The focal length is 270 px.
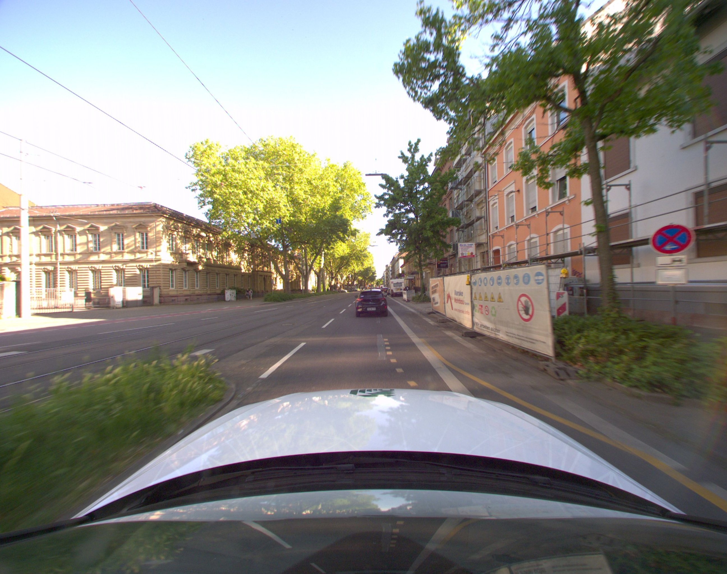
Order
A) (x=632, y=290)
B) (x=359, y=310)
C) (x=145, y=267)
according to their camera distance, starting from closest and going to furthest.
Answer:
(x=632, y=290) < (x=359, y=310) < (x=145, y=267)

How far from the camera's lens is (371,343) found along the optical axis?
7.53 meters

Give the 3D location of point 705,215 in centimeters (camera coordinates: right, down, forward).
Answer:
(777, -160, 627)

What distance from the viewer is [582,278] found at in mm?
11048

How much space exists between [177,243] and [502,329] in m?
37.6

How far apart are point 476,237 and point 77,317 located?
30581mm

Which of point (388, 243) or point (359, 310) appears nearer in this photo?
point (359, 310)

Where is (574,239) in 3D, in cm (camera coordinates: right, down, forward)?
(899, -199, 1190)

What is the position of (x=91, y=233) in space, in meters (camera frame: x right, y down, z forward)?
(-31.16, -5.77, 30.55)

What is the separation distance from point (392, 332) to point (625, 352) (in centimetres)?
585

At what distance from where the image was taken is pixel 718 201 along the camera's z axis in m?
6.86

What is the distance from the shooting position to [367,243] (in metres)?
74.8

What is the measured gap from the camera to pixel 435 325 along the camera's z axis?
10.9m

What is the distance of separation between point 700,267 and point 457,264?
72.0 ft

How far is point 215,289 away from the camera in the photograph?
40653mm

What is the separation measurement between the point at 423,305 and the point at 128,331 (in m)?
17.1

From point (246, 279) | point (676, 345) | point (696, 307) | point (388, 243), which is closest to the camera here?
point (676, 345)

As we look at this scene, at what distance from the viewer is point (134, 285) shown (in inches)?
1192

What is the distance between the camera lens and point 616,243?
8.54 metres

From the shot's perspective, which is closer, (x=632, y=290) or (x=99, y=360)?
(x=99, y=360)

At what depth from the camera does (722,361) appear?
12.8ft

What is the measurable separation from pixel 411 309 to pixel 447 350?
1272cm
